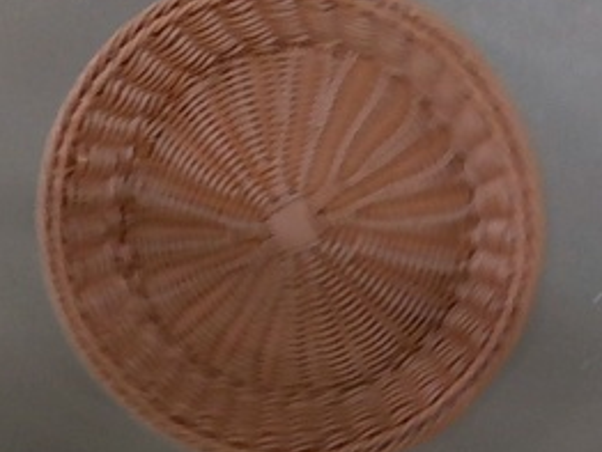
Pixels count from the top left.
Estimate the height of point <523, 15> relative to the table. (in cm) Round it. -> 0
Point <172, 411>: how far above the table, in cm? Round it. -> 5
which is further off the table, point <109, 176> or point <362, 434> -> point <362, 434>
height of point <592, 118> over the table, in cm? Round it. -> 0
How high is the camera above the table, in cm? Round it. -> 56
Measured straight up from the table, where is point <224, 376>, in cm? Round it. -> 2
